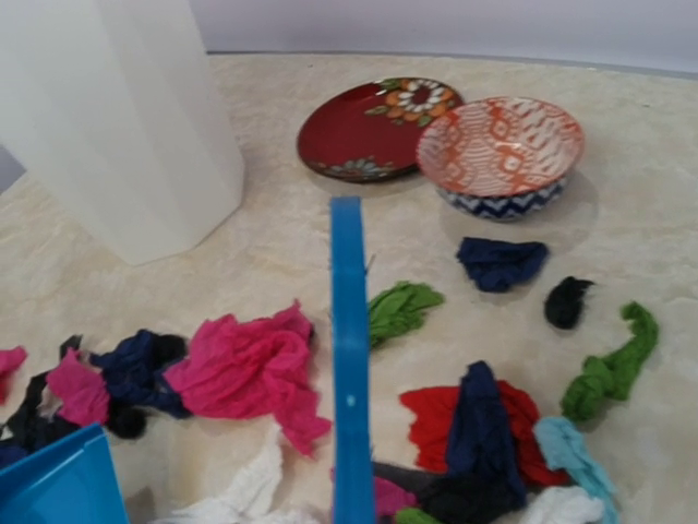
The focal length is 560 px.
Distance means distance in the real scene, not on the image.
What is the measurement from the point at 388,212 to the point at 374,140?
9.7cm

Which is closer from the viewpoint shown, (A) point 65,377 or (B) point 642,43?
(A) point 65,377

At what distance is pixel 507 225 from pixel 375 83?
9.51 inches

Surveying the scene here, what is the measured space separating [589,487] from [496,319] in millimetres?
129

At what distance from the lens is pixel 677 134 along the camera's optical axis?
0.415 meters

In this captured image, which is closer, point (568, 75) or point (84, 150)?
point (84, 150)

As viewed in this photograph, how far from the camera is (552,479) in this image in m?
0.256

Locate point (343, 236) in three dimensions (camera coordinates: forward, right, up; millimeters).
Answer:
(143, 0, 7)

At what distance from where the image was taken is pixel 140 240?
46.6 centimetres

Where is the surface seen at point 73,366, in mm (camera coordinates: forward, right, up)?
(375, -195, -75)

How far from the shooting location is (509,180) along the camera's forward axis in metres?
0.418

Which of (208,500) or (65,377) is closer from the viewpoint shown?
(208,500)

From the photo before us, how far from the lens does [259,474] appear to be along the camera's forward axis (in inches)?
12.43

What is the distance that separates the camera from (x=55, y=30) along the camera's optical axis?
1.037ft

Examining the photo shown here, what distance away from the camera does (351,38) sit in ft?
2.242

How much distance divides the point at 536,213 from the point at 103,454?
1.096ft

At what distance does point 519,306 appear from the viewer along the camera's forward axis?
35.0cm

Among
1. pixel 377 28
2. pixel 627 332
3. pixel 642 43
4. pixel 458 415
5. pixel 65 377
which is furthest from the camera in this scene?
pixel 377 28

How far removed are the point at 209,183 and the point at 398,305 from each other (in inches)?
8.16

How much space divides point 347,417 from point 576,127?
32.8 centimetres

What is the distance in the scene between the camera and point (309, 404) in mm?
339

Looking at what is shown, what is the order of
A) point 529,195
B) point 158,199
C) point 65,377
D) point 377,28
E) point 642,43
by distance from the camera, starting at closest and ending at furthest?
point 529,195
point 65,377
point 158,199
point 642,43
point 377,28

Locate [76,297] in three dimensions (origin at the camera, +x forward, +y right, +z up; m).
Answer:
(0.486, -0.248, -0.032)
